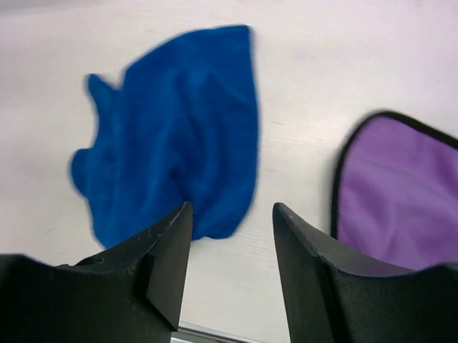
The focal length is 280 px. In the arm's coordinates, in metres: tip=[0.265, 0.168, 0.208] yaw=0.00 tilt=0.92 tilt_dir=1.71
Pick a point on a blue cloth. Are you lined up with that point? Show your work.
Blue cloth: pixel (175, 142)
Going straight down, the gripper lands at: (263, 194)
Gap right in the picture ≈ -0.092 m
Gap up in the picture ≈ 0.059 m
Picture right, in the arm's axes = (cos(yaw), sin(yaw)) = (cos(0.00), sin(0.00)) = (1.000, 0.000)
Picture up, in the arm's axes = (-sin(yaw), cos(yaw)) = (0.000, 1.000)
Move = gap right × picture right + gap up × picture up = -0.092 × (1.000, 0.000) + 0.059 × (0.000, 1.000) = (-0.092, 0.059) m
Goal = tip + move = (0.265, 0.168) + (-0.092, 0.059) = (0.173, 0.227) m
Length of the move = √((-0.092)² + 0.059²) = 0.109 m
Lined up (within 0.02 m)? 0.109 ≥ 0.02, so no
